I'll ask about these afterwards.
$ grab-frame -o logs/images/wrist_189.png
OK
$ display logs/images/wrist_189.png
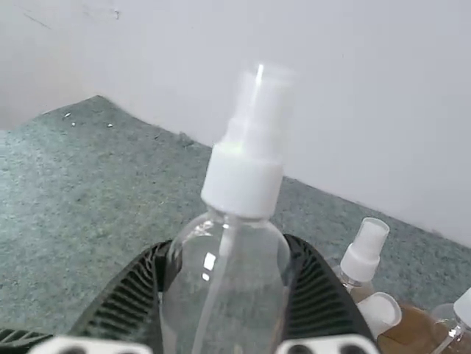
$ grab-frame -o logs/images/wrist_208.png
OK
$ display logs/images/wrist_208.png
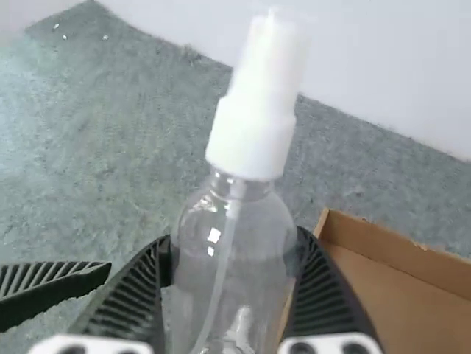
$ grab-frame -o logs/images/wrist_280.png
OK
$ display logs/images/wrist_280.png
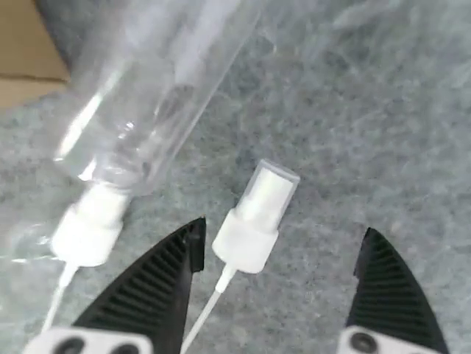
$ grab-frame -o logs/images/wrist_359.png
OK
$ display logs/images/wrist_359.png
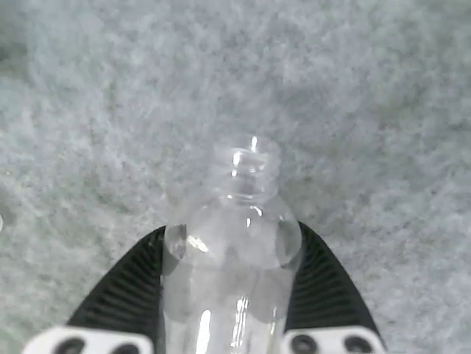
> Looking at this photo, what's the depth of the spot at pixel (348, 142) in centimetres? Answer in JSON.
{"value_cm": 11.9}
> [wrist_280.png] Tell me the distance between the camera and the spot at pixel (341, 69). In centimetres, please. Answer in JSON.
{"value_cm": 12.9}
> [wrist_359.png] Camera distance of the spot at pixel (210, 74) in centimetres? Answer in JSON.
{"value_cm": 11.1}
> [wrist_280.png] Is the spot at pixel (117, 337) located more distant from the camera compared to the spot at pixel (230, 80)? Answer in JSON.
{"value": false}
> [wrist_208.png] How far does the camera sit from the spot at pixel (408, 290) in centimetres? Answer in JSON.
{"value_cm": 35.7}
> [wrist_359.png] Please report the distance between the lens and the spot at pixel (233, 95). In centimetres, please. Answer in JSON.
{"value_cm": 11.4}
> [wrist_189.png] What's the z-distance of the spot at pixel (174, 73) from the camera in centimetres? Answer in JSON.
{"value_cm": 64.1}
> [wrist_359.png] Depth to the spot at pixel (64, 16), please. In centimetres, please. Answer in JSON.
{"value_cm": 10.6}
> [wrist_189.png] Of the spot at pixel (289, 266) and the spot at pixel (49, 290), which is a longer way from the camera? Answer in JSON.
{"value": "spot at pixel (49, 290)"}
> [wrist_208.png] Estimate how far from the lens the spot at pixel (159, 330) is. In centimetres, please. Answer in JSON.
{"value_cm": 8.6}
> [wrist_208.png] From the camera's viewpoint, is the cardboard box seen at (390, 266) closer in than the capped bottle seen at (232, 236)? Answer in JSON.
{"value": false}
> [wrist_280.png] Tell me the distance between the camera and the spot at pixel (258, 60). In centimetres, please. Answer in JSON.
{"value_cm": 12.9}
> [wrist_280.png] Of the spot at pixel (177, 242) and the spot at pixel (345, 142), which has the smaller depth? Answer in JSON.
{"value": "spot at pixel (177, 242)"}
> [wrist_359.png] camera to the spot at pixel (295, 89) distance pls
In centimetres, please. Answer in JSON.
{"value_cm": 11.2}
